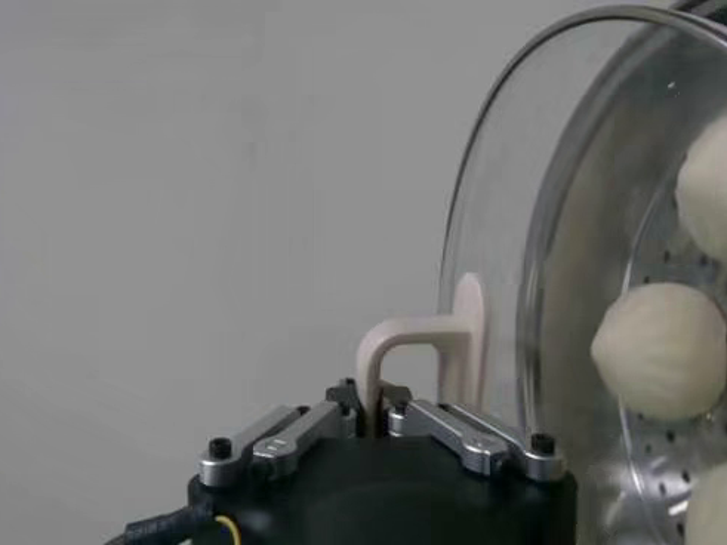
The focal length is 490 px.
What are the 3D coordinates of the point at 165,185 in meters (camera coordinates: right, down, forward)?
(-0.218, -0.094, 0.522)

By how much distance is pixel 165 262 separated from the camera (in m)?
0.53

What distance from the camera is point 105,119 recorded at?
0.51 metres

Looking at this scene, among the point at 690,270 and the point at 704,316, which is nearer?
the point at 704,316

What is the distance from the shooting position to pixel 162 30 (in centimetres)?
50.6

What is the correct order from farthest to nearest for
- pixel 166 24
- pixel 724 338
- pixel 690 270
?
pixel 166 24, pixel 690 270, pixel 724 338

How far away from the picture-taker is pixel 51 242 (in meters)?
0.52

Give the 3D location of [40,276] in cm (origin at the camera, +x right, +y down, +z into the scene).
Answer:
(-36.5, 0.4, 52.7)

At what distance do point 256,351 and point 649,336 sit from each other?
39.3 centimetres

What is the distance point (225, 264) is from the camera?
531mm

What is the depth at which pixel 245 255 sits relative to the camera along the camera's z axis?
1.739ft

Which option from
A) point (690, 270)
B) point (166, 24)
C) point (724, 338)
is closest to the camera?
point (724, 338)

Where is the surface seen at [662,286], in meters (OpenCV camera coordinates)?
(0.168, 0.008, 0.281)

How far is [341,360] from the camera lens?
54.5 cm

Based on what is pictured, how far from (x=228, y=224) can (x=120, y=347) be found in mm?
189

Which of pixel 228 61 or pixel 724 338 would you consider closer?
pixel 724 338

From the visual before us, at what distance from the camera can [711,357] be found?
248mm

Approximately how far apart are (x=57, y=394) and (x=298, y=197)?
1.185ft

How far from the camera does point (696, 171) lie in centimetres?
21.9

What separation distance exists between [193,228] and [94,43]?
0.22 metres

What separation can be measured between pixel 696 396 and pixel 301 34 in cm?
46.7

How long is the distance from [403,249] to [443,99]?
0.536 feet

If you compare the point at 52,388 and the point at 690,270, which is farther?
the point at 52,388
